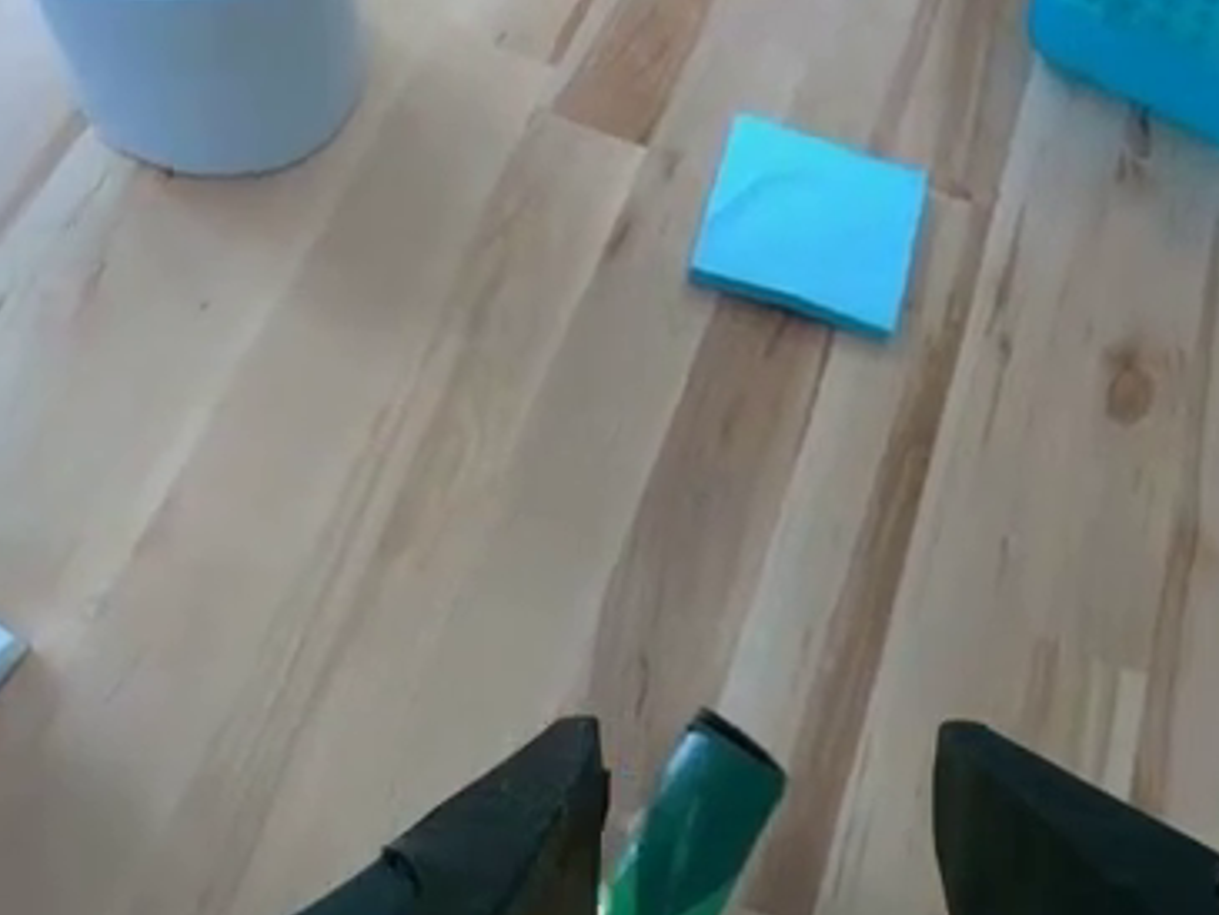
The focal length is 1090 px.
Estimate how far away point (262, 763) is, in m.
0.307
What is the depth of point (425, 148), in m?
0.390
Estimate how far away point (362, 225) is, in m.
0.373
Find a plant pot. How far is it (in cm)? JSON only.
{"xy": [218, 58], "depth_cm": 32.6}
